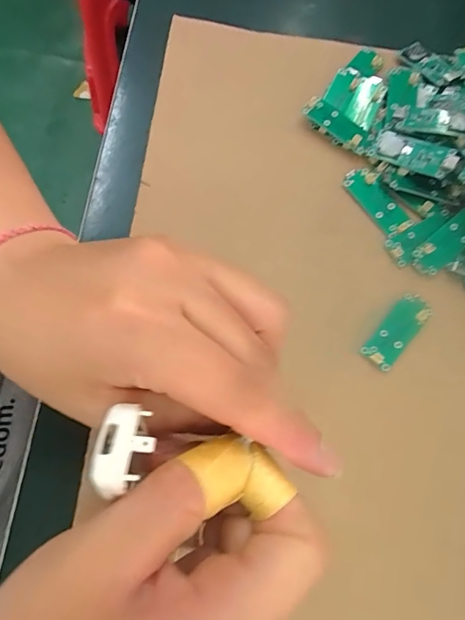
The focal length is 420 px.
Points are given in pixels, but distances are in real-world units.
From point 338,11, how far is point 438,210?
24.5 centimetres

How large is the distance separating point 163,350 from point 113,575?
5.6cm

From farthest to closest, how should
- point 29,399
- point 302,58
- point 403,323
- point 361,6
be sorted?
point 361,6 → point 302,58 → point 29,399 → point 403,323

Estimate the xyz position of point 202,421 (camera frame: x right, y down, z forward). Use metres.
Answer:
(-0.010, 0.036, 0.136)

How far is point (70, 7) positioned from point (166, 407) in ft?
5.281

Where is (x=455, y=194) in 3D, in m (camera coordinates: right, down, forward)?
(0.141, -0.073, 0.264)

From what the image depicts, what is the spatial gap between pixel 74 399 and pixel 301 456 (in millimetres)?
71

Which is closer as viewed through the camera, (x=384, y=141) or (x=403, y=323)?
(x=403, y=323)

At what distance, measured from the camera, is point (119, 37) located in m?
0.868

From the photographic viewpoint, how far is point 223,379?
11.6cm

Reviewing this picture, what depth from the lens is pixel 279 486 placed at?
12.4 cm

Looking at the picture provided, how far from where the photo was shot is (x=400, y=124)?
259mm

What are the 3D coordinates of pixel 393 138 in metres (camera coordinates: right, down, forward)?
(0.101, -0.108, 0.262)

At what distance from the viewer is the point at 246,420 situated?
117 mm

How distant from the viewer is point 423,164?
0.253 meters

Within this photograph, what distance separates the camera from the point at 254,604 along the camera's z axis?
0.103 m

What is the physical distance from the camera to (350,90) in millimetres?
276

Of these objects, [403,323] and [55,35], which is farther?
[55,35]

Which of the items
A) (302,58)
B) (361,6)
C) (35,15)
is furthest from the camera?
(35,15)

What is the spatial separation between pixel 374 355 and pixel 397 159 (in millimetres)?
125

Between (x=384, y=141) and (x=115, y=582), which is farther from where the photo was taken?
(x=384, y=141)

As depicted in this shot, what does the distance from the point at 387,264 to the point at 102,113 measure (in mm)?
1045

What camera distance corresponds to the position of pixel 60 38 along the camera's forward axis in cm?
138.6
